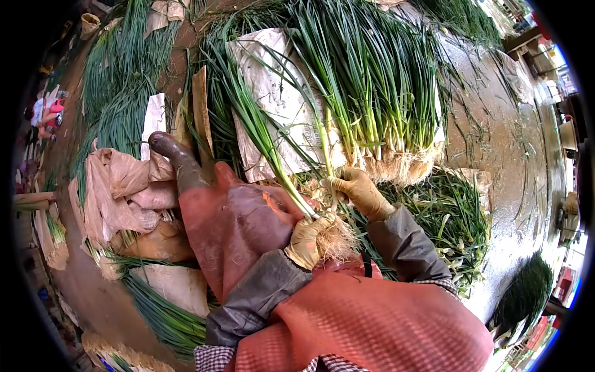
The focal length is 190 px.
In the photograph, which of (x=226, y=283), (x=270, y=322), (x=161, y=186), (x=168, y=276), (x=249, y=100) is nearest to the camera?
(x=270, y=322)

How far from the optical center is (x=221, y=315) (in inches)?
10.66

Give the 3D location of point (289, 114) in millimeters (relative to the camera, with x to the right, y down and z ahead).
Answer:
(-41, -223, 557)

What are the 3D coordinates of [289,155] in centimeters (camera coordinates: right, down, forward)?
(-4.1, -9.5, 57.5)

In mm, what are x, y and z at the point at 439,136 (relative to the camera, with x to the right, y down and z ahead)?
(604, -222, 664)

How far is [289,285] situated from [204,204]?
0.311 meters

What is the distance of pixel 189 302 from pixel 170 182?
19.89 inches

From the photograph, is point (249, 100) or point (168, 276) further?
point (168, 276)

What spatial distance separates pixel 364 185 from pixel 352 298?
0.206 meters

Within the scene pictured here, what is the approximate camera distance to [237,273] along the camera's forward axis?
0.352 metres

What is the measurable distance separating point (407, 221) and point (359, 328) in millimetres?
221

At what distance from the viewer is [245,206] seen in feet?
1.209

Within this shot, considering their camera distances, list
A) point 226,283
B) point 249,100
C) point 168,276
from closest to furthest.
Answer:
point 226,283, point 249,100, point 168,276

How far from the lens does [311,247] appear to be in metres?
0.338

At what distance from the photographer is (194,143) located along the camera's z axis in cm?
72.0

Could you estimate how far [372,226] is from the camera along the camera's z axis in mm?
345

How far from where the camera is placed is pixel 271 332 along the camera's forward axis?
22.7 cm

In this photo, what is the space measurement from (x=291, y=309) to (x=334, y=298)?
7.2cm

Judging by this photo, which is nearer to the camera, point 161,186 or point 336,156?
point 336,156

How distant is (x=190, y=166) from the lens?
1.916 ft

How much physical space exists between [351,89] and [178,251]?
0.939 m

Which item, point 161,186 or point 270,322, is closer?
point 270,322

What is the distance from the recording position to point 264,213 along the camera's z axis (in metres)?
0.373
